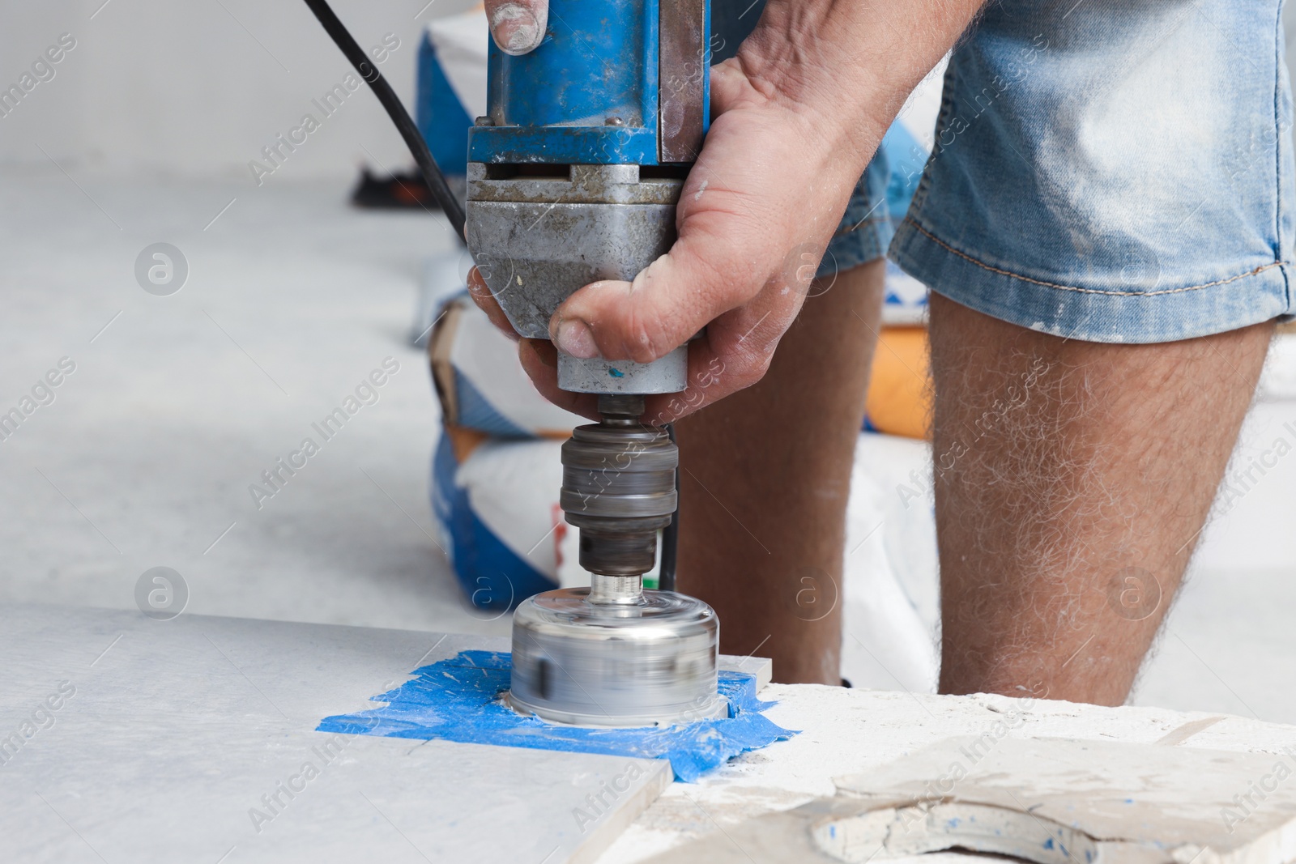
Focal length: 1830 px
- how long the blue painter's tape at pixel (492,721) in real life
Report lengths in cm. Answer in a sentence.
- The longest visible dimension of the blue painter's tape at pixel (492,721) is 16.0 centimeters.
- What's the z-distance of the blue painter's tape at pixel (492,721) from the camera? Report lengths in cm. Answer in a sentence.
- The camera's distance to the blue painter's tape at pixel (492,721) comes out to 62.4 centimeters.
